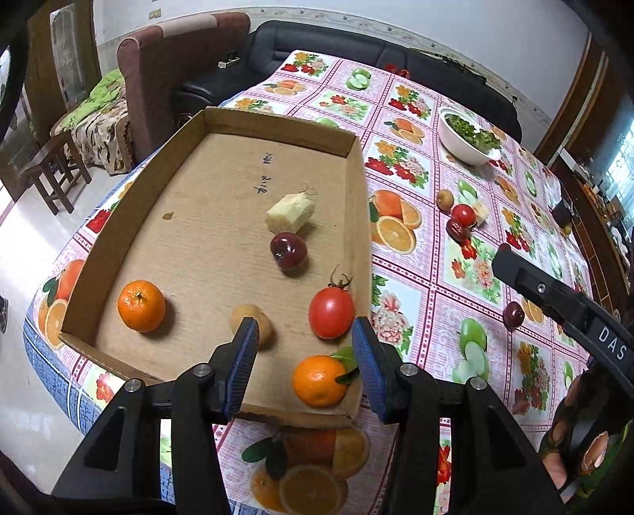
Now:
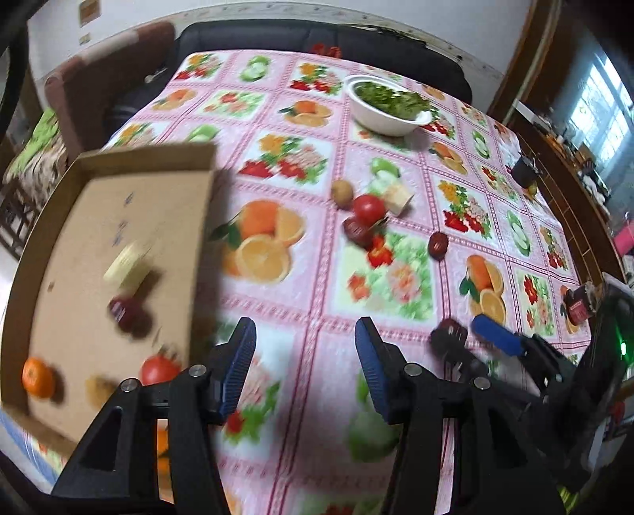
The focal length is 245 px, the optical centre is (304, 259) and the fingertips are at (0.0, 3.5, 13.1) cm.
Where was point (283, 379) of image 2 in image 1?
[415, 324]
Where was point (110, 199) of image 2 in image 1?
[242, 154]
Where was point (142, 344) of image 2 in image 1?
[300, 282]
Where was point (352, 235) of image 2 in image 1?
[455, 232]
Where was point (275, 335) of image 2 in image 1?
[408, 291]
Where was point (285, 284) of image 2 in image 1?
[412, 256]
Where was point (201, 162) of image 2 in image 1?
[337, 147]
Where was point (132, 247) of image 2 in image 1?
[303, 194]
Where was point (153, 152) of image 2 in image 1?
[297, 125]
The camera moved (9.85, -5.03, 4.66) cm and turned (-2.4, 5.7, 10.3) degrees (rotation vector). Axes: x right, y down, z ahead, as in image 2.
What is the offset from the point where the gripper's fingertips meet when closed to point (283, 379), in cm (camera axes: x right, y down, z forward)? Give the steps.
In image 1: (415, 324)
Lens distortion: too large to triangulate
Estimated depth ≈ 15.5 cm
Right of the camera ≈ -1.5 cm
Down from the camera ≈ 8.3 cm
From the fingertips = (right, down, depth) − fingertips = (-1.5, 8.3, 15.5) − (0.0, 3.5, 13.1) = (-1.5, 4.8, 2.4) cm
Would the fingertips close on that exact spot? no
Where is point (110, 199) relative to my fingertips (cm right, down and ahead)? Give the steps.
In image 1: (242, 154)
Lens distortion: too large to triangulate
Estimated depth ≈ 20.4 cm
Right of the camera ≈ -21.8 cm
Down from the camera ≈ -6.8 cm
From the fingertips = (right, down, depth) − fingertips = (-21.8, -6.8, 20.4) − (0.0, 3.5, 13.1) = (-21.8, -10.3, 7.3) cm
Would the fingertips close on that exact spot? no
